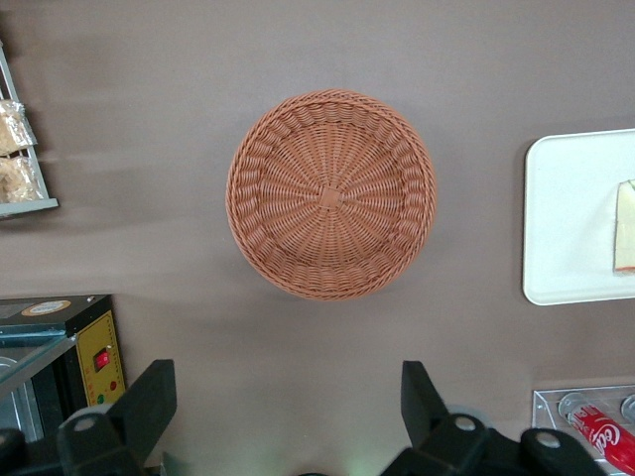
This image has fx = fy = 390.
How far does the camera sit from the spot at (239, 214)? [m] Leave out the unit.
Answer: 0.547
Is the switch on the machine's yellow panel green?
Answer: No, the switch is red.
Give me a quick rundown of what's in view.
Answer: A round woven basket sits empty on a grey surface, with a white tray holding a pale wedge-shaped item to its right. On the left are a rack with clear-bagged items and a black machine with a yellow side panel. A red Coca-Cola bottle lies in a clear holder at the lower right, and dark gripper parts show along the bottom edge.
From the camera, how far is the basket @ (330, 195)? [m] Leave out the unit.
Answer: 0.577
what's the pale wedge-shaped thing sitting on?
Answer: It's on the white tray at the right.
